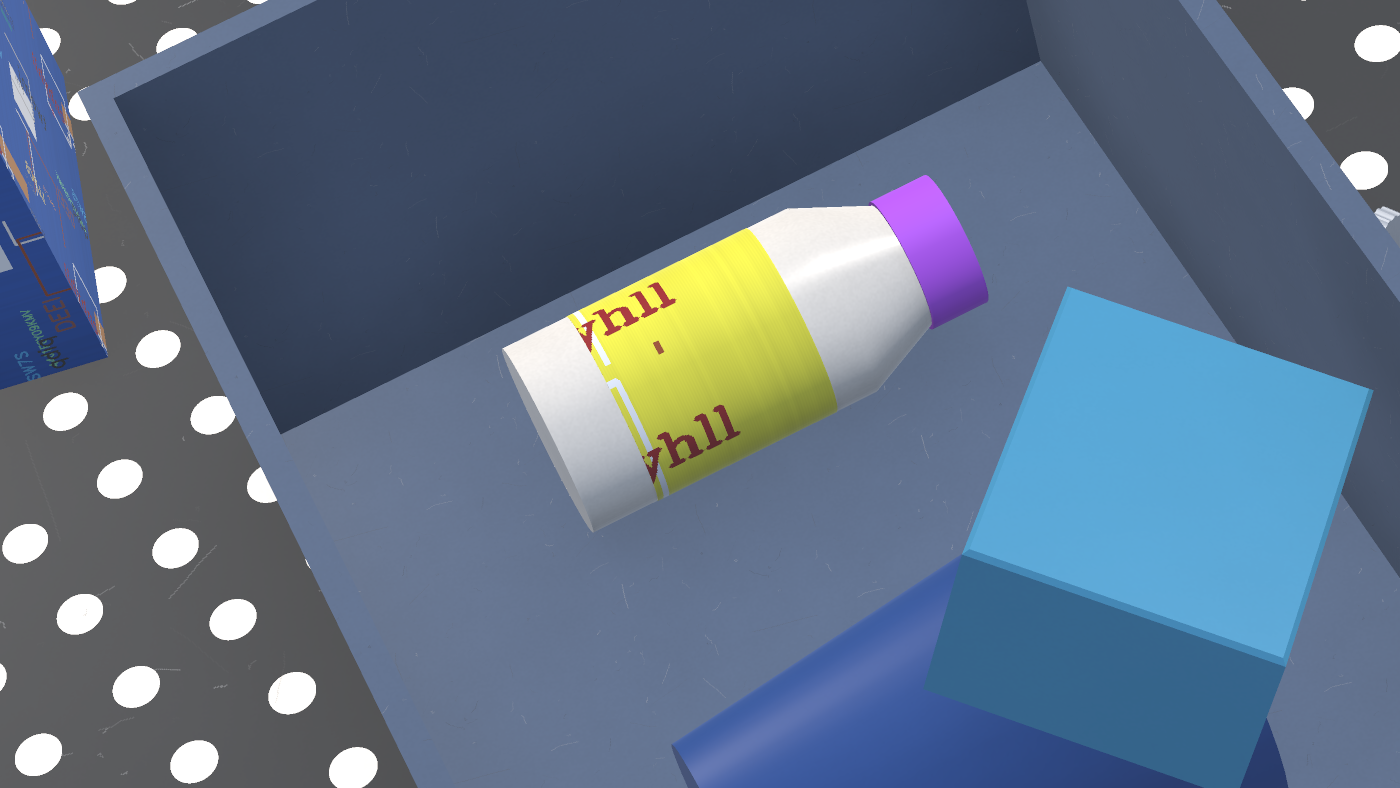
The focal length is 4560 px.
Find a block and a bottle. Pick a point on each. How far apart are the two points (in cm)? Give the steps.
Block: pixel (1148, 541), depth ≈ 78.8 cm
Bottle: pixel (740, 345), depth ≈ 93.8 cm
Gap in the image plane ≈ 7.8 cm
Depth gap = 93.8 − 78.8 = 15.0 cm
Total distance = √(gap in the image plane² + depth gap²) = √(7.8² + 15.0²) = 16.9 cm
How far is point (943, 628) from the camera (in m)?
0.796
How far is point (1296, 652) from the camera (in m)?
0.911
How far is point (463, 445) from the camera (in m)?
0.987
